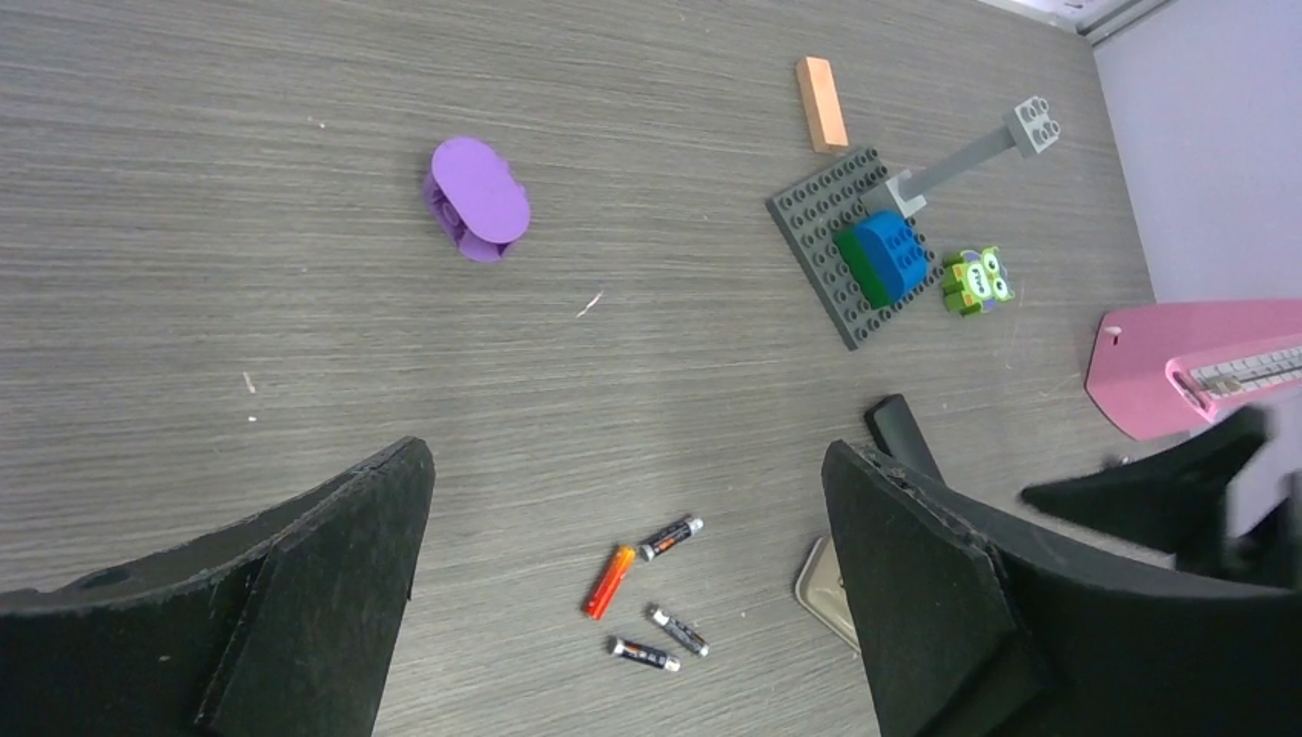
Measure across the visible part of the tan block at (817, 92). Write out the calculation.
Actual size: about 7.7 cm
Opposite edges: (810, 57), (831, 149)
Size in the image = sqrt((831 - 810)^2 + (149 - 57)^2) = 94 px
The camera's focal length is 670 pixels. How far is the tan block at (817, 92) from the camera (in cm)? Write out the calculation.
Depth = focal length * actual size / size in the image = 670 * 7.7 / 94 = 54.9 cm
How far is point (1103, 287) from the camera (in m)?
0.680
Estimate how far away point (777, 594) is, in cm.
42.9
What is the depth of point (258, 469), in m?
0.312
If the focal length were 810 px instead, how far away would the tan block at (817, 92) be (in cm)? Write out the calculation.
Depth = focal length * actual size / size in the image = 810 * 7.7 / 94 = 66.4 cm
